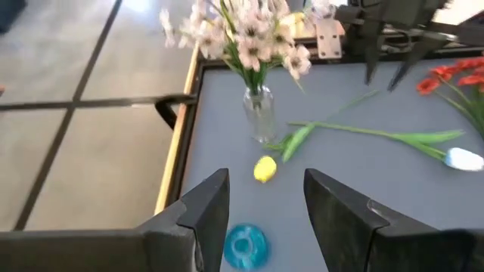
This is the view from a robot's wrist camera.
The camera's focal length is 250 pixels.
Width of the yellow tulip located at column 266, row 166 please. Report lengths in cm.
~4.8 centimeters
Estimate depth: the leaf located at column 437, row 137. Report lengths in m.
~0.451 meters
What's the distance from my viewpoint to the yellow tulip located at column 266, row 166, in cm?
~45.1 centimeters
